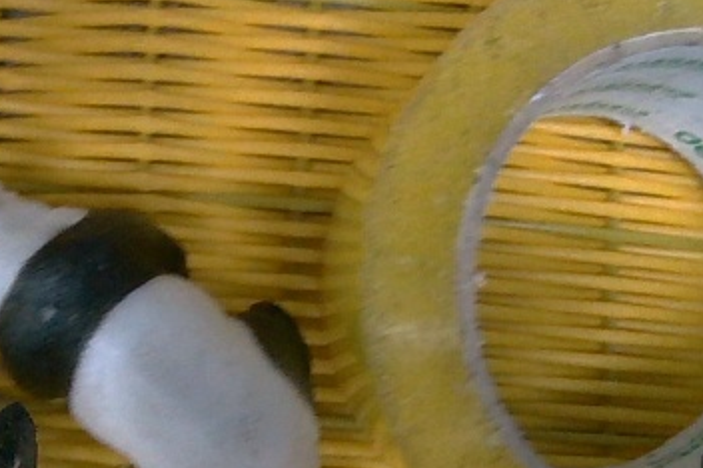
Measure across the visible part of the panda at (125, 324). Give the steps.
Real size ≈ 3.2 cm
Edges: (69, 408), (179, 246)
Apparent size = √((179 - 69)² + (408 - 246)²) = 196 px
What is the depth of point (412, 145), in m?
0.118
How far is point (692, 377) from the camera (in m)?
0.174
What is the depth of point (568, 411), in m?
0.170
